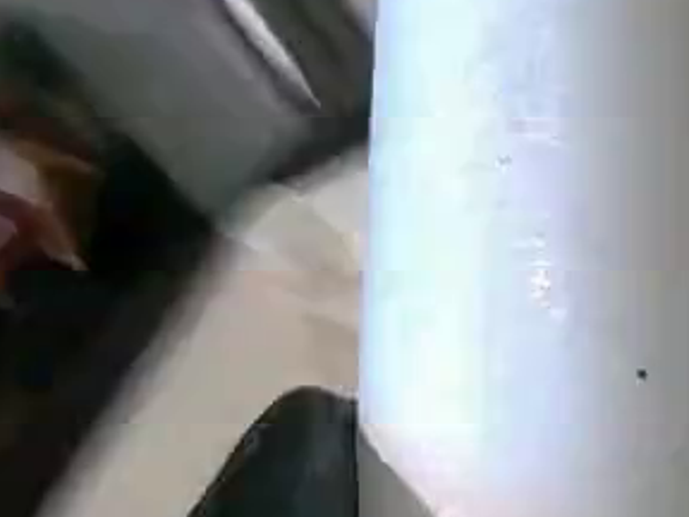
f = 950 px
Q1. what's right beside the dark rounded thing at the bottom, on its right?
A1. the big white object is just to the right of it.

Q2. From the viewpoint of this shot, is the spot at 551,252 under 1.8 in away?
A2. No.

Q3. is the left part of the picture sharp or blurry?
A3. blurry

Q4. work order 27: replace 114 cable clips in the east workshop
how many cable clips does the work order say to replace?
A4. 114 cable clips

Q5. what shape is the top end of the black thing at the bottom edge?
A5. rounded

